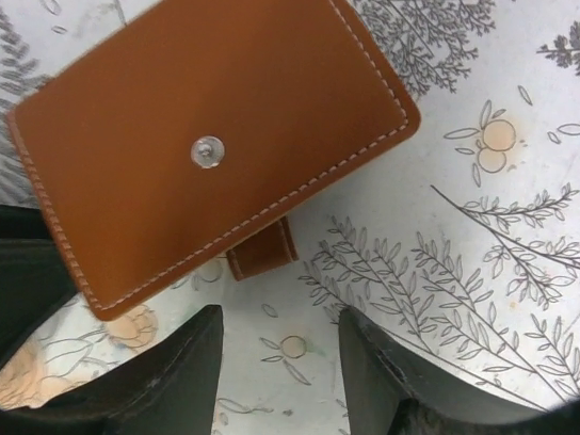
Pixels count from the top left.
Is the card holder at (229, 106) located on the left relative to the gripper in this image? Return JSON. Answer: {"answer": true}
